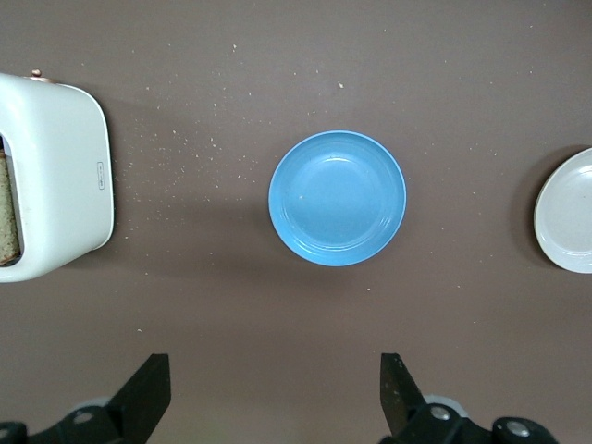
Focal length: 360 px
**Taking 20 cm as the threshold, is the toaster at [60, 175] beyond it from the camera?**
yes

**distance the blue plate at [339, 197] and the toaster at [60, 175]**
35.3 cm

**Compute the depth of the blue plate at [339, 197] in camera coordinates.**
53.3 cm

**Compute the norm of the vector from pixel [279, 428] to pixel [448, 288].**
38.8 cm

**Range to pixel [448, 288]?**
58.2 cm

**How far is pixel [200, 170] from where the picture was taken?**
52.6 cm

